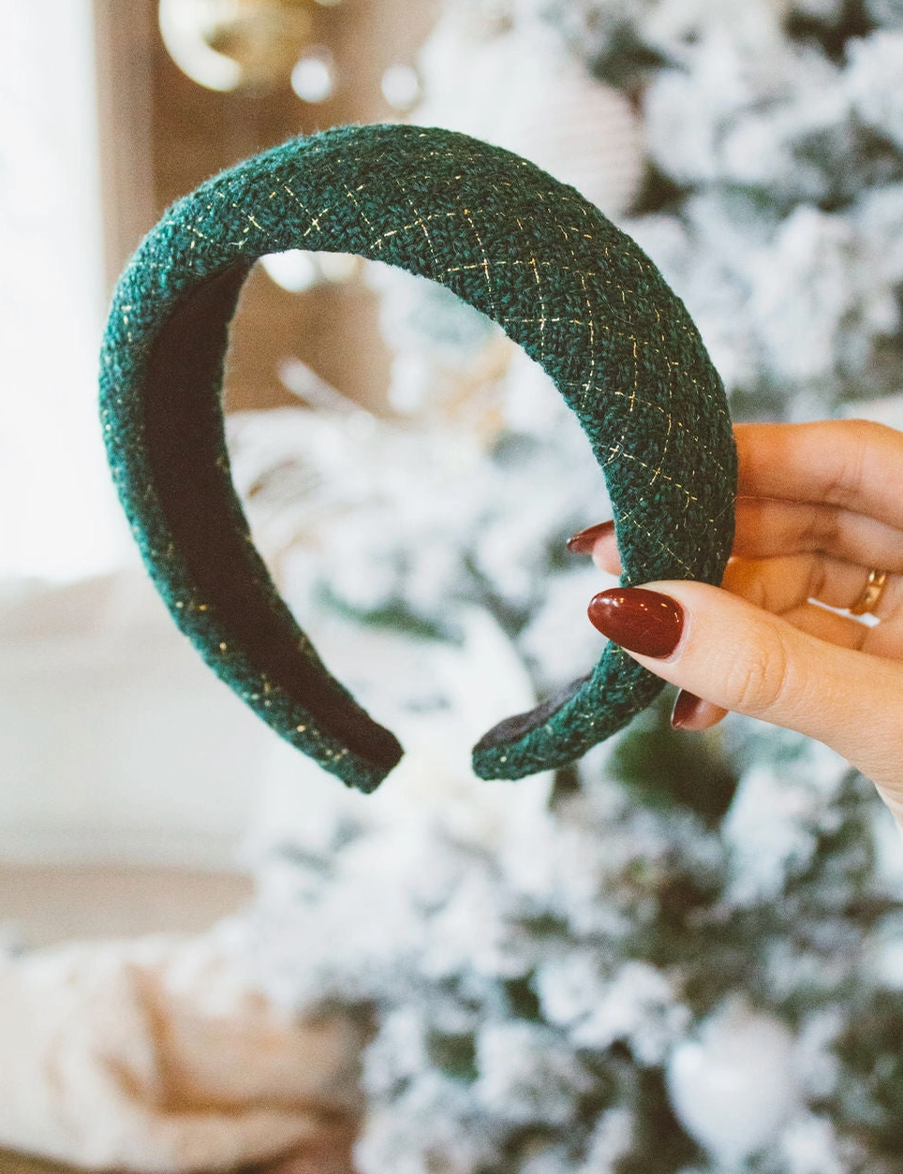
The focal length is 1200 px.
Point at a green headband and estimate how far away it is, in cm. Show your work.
Position in the image: (491, 271)
Edges: (101, 356), (735, 459)
Size in the image = √((735 − 101)² + (459 − 356)²) = 642 px
Real size ≈ 14.0 cm
Depth = focal length × real size ÷ size in the image = 1200 × 14.0 ÷ 642 = 26.2 cm
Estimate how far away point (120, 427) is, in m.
0.31
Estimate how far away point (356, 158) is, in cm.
25.2
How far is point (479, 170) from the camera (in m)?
0.25
